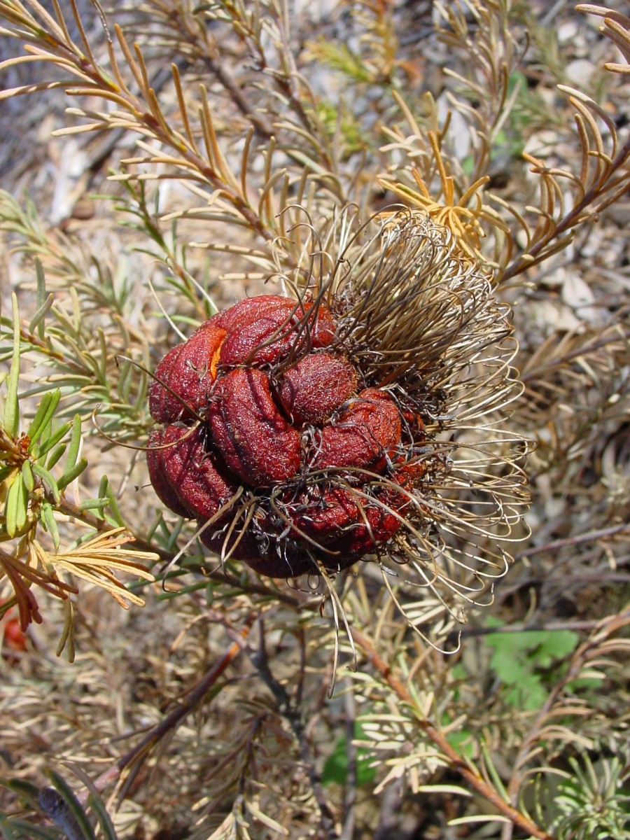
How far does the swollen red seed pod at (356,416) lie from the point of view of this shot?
7.1 inches

